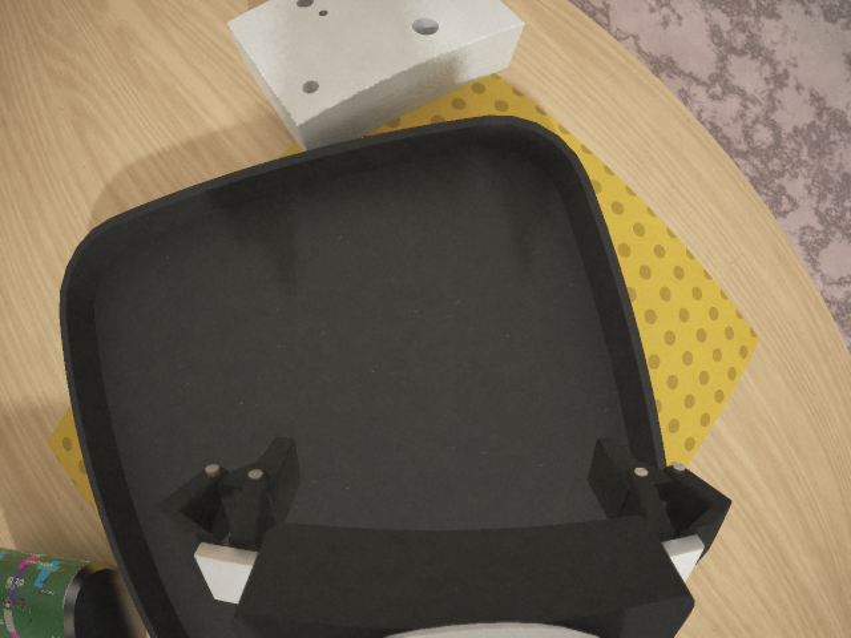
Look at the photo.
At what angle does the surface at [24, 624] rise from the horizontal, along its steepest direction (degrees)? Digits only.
18

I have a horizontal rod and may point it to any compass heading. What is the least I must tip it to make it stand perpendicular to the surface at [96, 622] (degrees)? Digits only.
0

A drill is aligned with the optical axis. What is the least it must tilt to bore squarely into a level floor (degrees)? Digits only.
8

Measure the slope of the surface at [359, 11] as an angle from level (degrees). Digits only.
0

